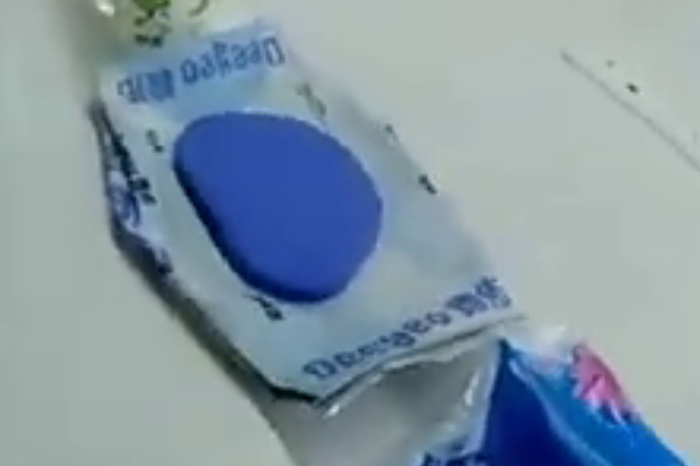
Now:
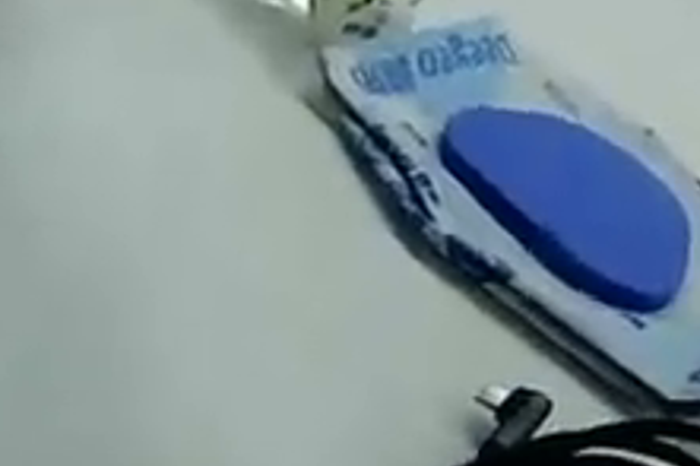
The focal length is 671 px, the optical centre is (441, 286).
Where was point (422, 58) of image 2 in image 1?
[185, 67]
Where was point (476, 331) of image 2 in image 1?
[139, 315]
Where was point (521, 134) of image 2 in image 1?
[249, 137]
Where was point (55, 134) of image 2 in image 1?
out of view
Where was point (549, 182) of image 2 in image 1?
[252, 183]
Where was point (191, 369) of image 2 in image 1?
out of view
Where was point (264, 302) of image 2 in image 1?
out of view
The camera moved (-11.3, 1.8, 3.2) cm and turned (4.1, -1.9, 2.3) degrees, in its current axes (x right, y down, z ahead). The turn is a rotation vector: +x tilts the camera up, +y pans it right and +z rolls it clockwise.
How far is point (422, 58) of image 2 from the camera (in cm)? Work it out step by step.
In image 1: (185, 67)
Lens distortion: too large to triangulate
Depth ≈ 28.5 cm
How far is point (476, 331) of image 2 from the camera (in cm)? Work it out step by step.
In image 1: (139, 315)
Lens distortion: too large to triangulate
Depth ≈ 19.8 cm
